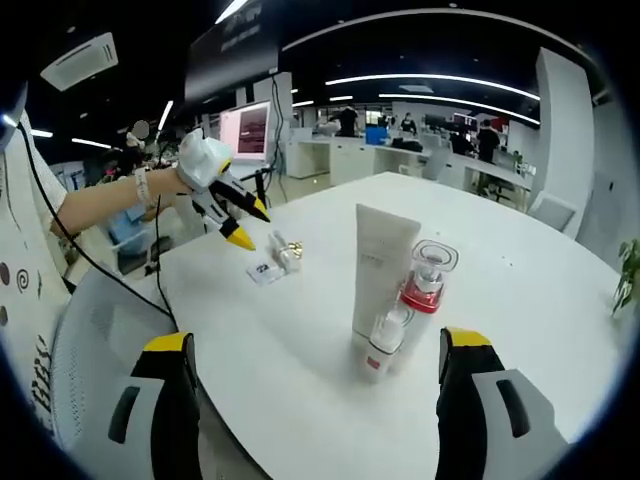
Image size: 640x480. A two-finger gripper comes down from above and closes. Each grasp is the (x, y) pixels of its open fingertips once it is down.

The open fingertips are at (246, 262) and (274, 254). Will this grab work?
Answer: No

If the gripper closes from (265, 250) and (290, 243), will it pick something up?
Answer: Yes

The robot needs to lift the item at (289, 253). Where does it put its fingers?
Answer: [[268, 256], [294, 249]]

